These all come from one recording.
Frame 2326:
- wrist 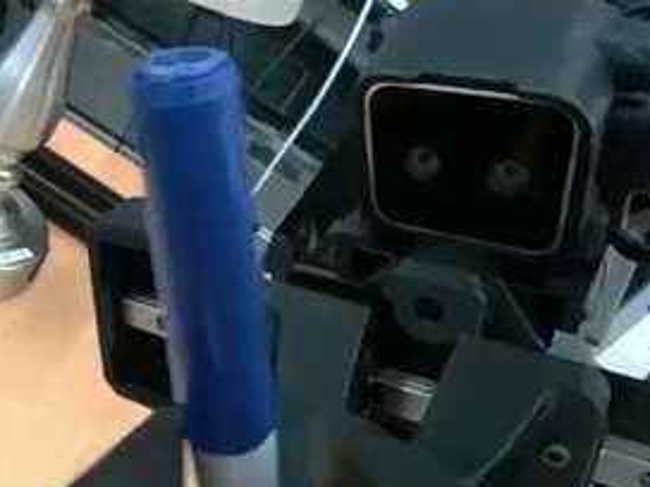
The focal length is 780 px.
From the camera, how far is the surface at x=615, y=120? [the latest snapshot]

Maybe 18.1 cm.

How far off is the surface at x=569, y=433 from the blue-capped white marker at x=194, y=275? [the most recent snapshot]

roughly 10.7 cm

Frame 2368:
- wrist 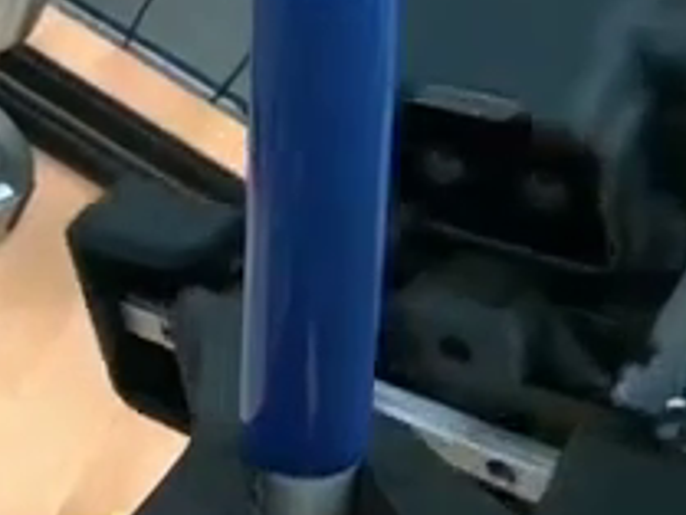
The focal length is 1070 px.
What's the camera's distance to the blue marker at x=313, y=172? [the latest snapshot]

It's 8.5 cm away.

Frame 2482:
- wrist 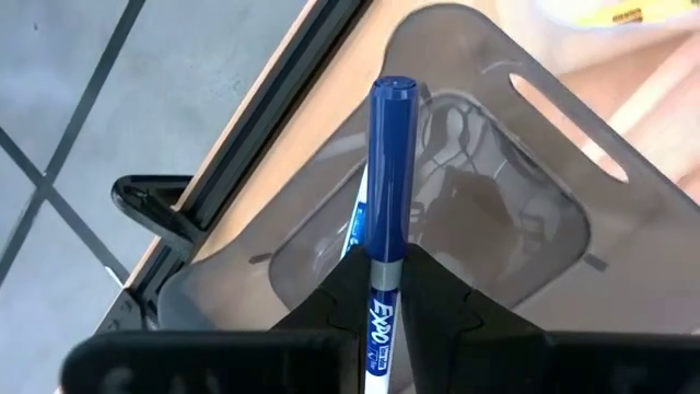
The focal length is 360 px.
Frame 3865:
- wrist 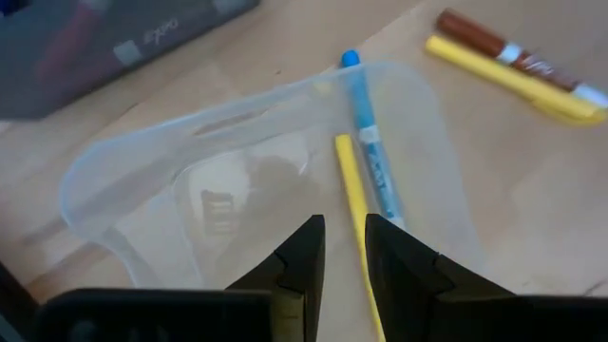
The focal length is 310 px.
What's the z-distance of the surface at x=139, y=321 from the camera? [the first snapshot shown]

The depth is 22.0 cm.

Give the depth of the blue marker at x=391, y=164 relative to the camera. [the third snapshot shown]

Somewhere near 8.3 cm.

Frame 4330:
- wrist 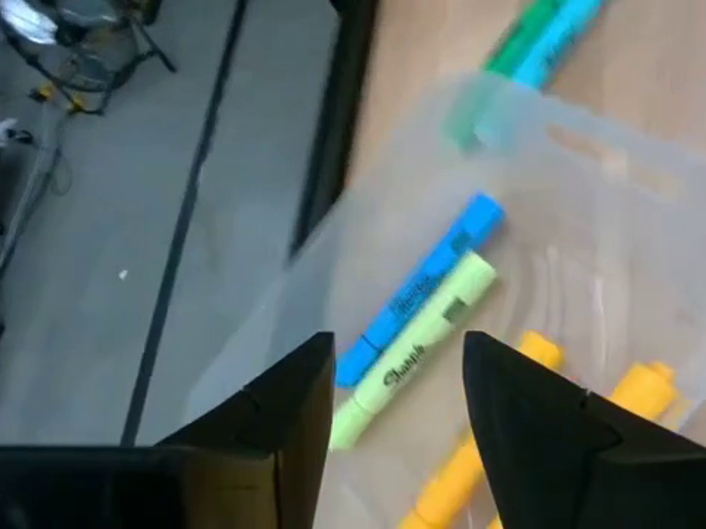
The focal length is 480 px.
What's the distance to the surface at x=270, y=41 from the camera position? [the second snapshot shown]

Looks like 8.2 cm.

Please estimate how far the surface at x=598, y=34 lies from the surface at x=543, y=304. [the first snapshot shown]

Estimated: 6.2 cm.

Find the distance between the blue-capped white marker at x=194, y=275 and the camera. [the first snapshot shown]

8.6 cm, roughly.

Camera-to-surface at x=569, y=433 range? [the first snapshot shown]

The camera is 16.6 cm from the surface at x=569, y=433.

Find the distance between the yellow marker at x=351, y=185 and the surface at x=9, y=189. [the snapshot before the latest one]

That's roughly 19.9 cm.

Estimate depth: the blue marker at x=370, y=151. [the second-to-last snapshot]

Its depth is about 19.2 cm.

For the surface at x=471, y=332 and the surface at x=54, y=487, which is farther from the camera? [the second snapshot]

The surface at x=54, y=487, it's more distant.

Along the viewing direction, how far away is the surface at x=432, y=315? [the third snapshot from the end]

The depth is 7.2 cm.

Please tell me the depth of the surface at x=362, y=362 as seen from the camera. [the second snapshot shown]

9.2 cm from the camera.

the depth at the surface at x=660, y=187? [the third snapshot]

Maybe 17.4 cm.

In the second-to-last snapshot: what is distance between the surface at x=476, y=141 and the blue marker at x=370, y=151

It's about 7.9 cm.

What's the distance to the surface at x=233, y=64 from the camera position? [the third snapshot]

Estimated at 127.2 cm.

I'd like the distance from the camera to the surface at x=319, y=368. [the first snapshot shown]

About 17.7 cm from the camera.

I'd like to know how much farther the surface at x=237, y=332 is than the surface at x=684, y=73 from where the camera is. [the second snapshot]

About 3.4 cm further away.

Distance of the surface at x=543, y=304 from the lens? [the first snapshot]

I'd estimate 20.1 cm.

